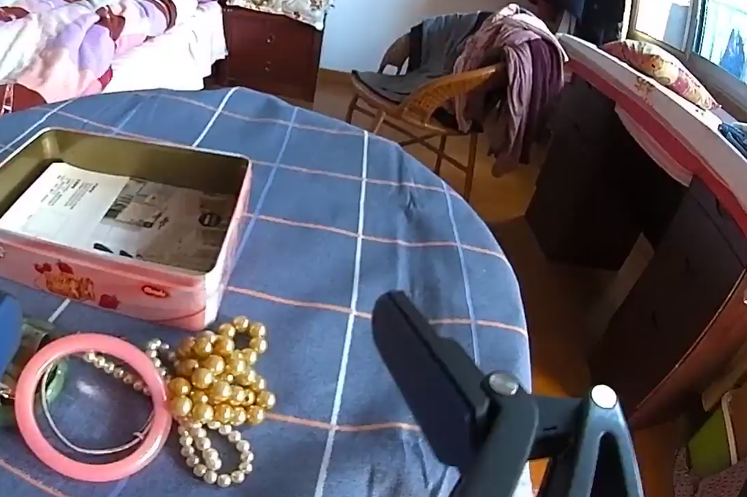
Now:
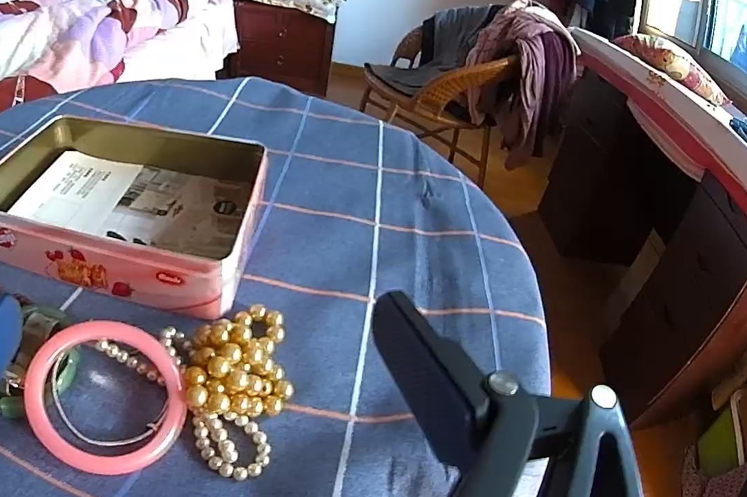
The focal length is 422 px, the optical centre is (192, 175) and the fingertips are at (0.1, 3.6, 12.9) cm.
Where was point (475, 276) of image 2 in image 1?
[456, 287]
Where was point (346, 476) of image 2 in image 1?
[326, 483]
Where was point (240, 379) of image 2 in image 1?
[223, 390]
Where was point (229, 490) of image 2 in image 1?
[213, 496]
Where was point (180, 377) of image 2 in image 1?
[165, 388]
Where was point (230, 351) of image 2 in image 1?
[213, 363]
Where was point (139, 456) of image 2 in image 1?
[126, 464]
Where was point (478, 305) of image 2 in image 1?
[460, 315]
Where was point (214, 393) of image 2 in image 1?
[198, 403]
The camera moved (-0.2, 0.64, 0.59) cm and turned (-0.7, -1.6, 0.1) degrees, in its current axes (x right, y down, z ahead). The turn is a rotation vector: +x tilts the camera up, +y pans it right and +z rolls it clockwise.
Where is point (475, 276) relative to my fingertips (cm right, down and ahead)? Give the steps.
In image 1: (456, 287)
Lens distortion: too large to triangulate
Depth ≈ 25.2 cm
Right of the camera ≈ 20.7 cm
Down from the camera ≈ 7.4 cm
Offset = (right, down, depth) - fingertips = (20.7, 7.4, 25.2) - (0.1, 3.6, 12.9) = (20.6, 3.8, 12.3) cm
Between the fingers? no
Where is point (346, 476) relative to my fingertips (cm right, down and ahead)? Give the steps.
In image 1: (326, 483)
Lens distortion: too large to triangulate
Depth ≈ 14.9 cm
Right of the camera ≈ 7.1 cm
Down from the camera ≈ 13.9 cm
Offset = (right, down, depth) - fingertips = (7.1, 13.9, 14.9) - (0.1, 3.6, 12.9) = (7.0, 10.3, 2.0) cm
Between the fingers? no
